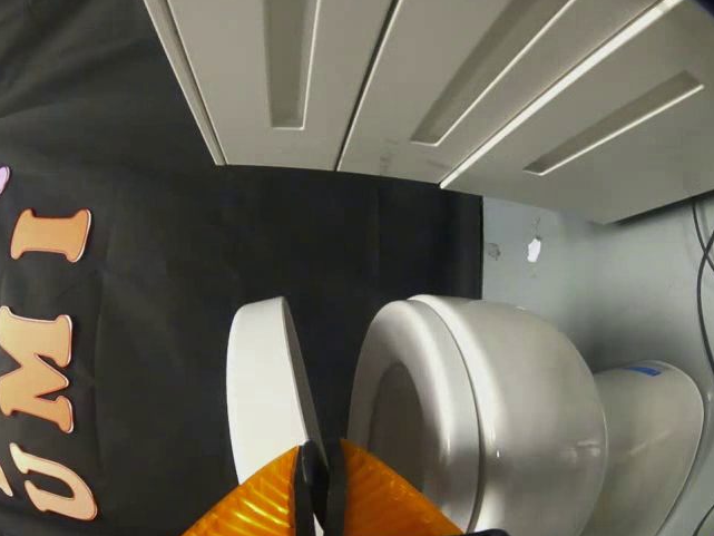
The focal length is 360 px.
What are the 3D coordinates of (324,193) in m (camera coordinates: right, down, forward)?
(-0.081, -0.225, 0.935)

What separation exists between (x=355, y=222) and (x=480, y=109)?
2.277ft

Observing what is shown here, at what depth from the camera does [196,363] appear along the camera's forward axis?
0.791m

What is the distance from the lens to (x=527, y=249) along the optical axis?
766mm

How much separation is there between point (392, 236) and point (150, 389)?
0.765 metres

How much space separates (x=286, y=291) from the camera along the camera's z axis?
86.9 centimetres

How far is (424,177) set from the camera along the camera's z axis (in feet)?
1.287

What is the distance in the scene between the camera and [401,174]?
38.7 centimetres

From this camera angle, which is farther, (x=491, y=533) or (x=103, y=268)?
(x=103, y=268)

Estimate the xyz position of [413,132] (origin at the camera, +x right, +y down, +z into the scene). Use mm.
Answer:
(51, -135, 294)

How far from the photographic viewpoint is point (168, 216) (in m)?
0.854

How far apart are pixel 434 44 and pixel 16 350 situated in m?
1.220

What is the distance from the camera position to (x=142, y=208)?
0.847 m

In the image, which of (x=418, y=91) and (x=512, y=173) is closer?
(x=418, y=91)

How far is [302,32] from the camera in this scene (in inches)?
6.82

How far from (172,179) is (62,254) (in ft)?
1.316

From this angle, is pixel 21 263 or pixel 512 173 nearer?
pixel 512 173

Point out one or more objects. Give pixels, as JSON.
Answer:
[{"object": "white toilet lid", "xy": [261, 387]}]
